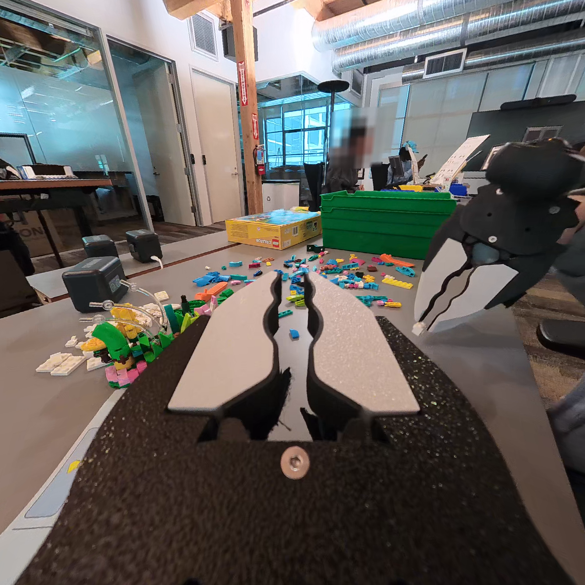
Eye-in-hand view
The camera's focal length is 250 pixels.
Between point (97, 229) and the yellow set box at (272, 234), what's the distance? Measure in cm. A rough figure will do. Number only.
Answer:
399
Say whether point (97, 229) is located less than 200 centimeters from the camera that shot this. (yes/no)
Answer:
no
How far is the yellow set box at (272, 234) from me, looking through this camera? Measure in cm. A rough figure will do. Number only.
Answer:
62
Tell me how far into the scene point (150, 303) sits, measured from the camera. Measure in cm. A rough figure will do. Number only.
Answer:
36
